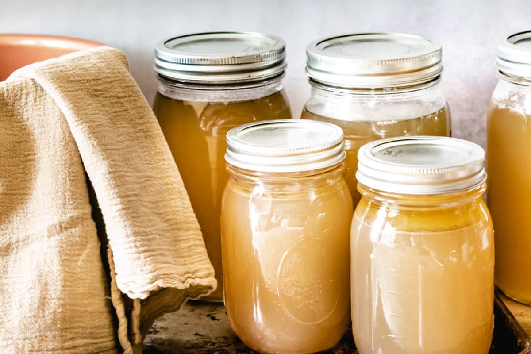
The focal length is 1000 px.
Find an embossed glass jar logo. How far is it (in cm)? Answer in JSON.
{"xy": [308, 281], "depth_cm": 61.5}
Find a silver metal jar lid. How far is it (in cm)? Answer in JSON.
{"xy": [374, 59], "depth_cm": 62.2}
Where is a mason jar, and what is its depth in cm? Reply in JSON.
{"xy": [212, 110], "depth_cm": 66.8}
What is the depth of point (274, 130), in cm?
63.6
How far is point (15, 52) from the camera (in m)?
0.78
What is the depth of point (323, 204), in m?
0.61
